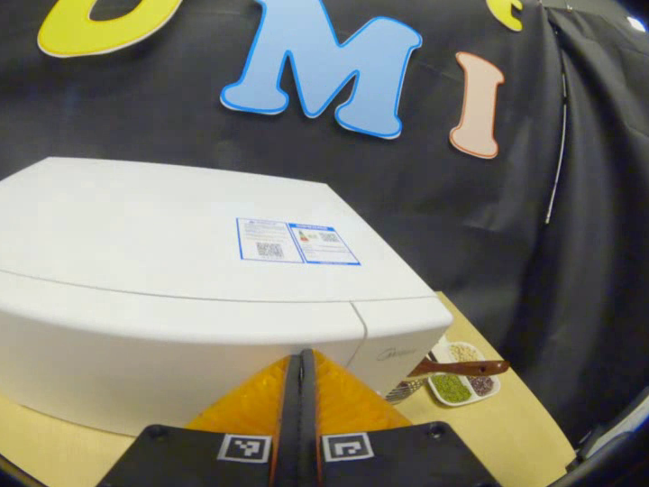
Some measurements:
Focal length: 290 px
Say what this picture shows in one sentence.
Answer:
A gripper with orange and black fingers is in front of a white appliance on a light wooden table, with colourful letters on a black backdrop behind it.
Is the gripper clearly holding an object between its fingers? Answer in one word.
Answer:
No
So how far away from us is the spot at pixel (467, 52) in this picture? Round it.
Answer:
20 in
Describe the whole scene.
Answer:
A white microwave-like appliance with a blue-bordered label on top sits on a pale wooden table, with the gripper's orange and black fingers in front of it. To its right is a white divided dish holding what look like beans or grains, with a brown handle lying across it. Behind the table hangs a dark curtain decorated with large colourful letters.
Is the brown handle at (460, 369) or is the white microwave at (143, 296) the farther one from the camera?
Answer:
The brown handle
